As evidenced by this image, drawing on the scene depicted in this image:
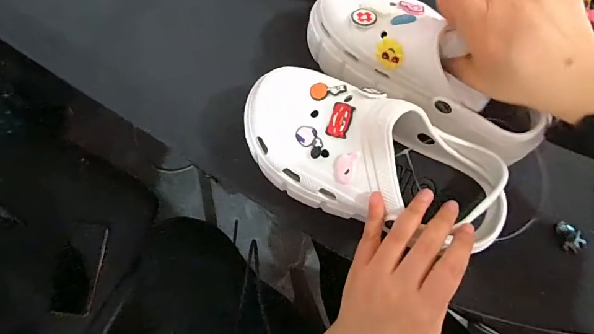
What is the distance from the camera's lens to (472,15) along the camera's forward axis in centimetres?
25.4

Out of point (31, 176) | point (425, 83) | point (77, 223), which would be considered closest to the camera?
point (425, 83)

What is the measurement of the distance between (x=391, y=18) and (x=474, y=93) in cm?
10.0

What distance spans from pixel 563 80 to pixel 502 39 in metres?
0.050

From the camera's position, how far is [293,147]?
1.031 ft

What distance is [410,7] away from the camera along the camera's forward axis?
0.336 metres

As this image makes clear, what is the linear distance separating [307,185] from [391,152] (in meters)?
0.078

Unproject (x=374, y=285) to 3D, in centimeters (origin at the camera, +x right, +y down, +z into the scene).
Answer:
(5.9, 9.0, 27.1)

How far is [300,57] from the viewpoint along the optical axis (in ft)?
1.373

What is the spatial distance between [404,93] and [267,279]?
0.867 m

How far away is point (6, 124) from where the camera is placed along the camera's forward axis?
2.248 ft

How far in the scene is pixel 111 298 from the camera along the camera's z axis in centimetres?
68.2

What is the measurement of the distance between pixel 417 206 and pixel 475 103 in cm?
10.0

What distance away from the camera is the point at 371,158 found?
0.975 ft

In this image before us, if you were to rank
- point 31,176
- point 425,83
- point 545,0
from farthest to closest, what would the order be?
point 31,176 → point 425,83 → point 545,0

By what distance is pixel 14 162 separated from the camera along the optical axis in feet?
2.423

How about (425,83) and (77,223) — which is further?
(77,223)

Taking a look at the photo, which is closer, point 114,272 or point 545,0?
point 545,0

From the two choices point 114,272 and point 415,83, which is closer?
point 415,83

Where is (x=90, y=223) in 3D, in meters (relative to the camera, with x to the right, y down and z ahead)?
(-0.392, 0.107, 0.675)

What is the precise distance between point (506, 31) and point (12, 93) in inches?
31.23

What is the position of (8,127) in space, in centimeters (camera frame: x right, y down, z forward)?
(-56.8, -7.7, 69.3)

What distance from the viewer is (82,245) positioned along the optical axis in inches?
26.46
